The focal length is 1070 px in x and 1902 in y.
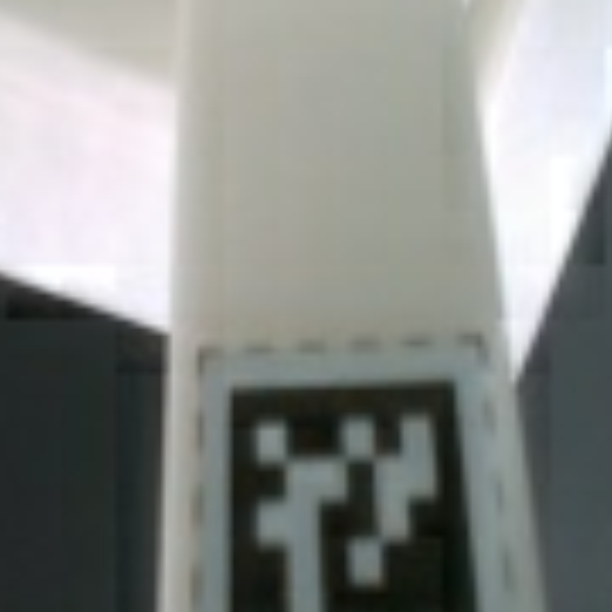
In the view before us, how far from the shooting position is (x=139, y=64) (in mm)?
173

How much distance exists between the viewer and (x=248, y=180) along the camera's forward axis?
9.7 centimetres

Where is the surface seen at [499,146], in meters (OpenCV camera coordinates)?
(0.031, -0.014, 0.174)

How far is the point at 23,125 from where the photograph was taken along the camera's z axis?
0.166 m

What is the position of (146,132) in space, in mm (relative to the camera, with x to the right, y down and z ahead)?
(-25, -15, 170)

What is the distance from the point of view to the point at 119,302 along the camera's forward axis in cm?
17.9

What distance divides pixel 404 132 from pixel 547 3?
7.2cm

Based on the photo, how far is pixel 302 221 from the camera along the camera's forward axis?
96 mm

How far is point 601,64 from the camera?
0.169 m

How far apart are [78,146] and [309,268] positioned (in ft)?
0.274

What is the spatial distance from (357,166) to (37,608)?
0.171m

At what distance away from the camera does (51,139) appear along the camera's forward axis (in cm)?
16.7

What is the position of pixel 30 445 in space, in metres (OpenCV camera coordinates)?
(-0.059, 0.017, 0.229)

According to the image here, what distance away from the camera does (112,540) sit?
0.793 ft

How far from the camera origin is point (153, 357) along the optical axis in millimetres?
222
